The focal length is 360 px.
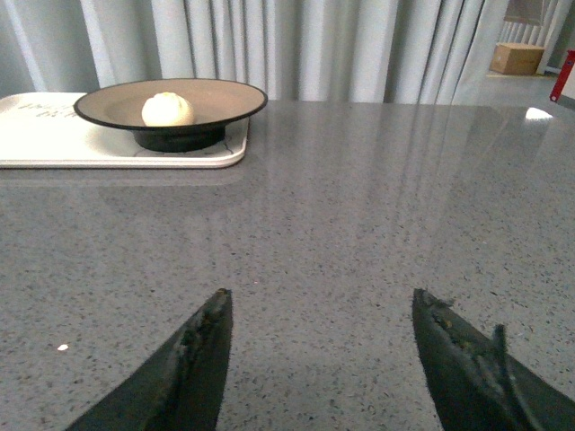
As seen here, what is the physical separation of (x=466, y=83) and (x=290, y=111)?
321 millimetres

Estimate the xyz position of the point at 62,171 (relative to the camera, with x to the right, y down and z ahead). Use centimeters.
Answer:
(-24.3, -5.3, 38.2)

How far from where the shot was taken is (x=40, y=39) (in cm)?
58.4

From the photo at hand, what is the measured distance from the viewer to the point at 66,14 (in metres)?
0.580

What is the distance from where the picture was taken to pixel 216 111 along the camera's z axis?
0.482 m

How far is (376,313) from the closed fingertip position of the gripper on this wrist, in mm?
134

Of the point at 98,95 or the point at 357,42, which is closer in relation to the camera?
the point at 98,95

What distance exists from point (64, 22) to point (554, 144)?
77.5 cm

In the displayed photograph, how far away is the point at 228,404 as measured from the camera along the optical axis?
0.554ft

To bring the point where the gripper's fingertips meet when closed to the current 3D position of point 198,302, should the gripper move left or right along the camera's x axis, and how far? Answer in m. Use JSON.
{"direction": "left", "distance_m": 0.064}

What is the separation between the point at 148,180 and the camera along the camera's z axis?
36.8cm

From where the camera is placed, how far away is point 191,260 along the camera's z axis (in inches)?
10.22

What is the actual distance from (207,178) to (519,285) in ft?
0.957

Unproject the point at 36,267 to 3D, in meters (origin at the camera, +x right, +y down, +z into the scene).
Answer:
(-0.177, 0.033, 0.249)

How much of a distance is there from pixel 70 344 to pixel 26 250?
0.368 ft

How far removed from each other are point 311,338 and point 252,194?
178 millimetres

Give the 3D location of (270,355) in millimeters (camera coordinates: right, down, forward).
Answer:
(-9, 73, 192)

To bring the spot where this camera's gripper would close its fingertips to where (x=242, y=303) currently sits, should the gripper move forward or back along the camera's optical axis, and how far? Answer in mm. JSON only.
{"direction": "forward", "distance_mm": 124}

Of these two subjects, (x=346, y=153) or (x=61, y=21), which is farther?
(x=61, y=21)

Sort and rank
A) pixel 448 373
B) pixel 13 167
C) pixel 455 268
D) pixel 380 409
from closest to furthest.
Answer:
pixel 448 373
pixel 380 409
pixel 455 268
pixel 13 167

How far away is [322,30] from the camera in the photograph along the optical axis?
23.07 inches

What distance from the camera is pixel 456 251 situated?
27.7cm

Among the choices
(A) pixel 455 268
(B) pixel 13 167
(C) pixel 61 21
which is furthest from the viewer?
(C) pixel 61 21

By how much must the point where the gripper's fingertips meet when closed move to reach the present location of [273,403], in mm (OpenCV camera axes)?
(-15, 65, 70)

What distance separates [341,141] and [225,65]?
27.2 centimetres

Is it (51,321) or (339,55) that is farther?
(339,55)

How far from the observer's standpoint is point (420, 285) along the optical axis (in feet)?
0.796
